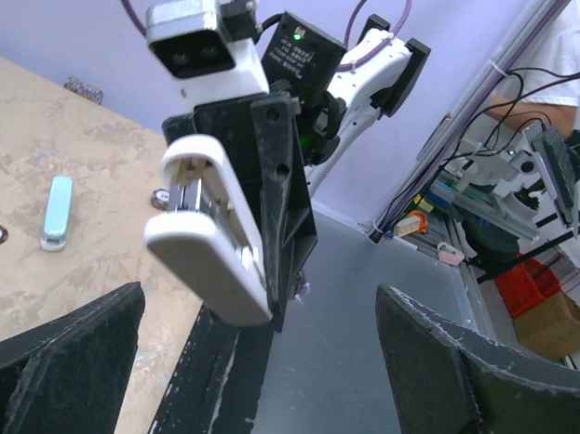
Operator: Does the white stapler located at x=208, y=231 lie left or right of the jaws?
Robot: Left.
